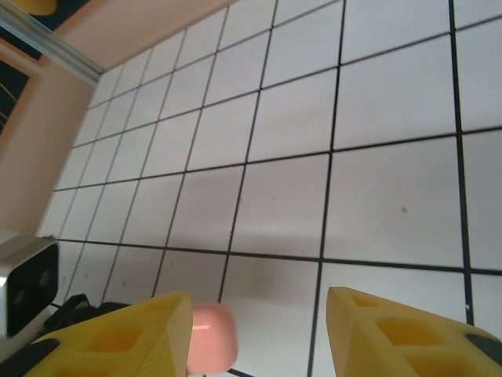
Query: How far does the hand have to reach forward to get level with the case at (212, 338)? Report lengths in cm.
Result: 4.8cm
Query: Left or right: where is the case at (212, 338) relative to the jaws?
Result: Left
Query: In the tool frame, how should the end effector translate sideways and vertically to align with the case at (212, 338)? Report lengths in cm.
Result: 2.3cm to the left; 7.5cm down
